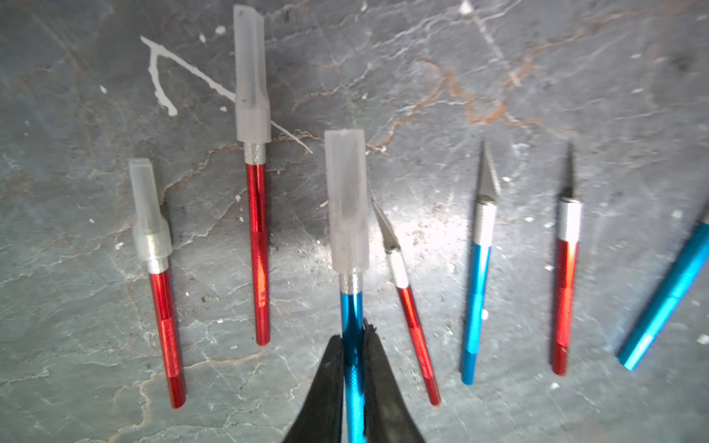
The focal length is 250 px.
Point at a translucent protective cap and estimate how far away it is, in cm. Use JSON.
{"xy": [249, 50], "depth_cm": 9.1}
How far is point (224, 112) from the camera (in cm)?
9.9
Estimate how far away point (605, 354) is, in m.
0.160
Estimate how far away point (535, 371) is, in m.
0.162
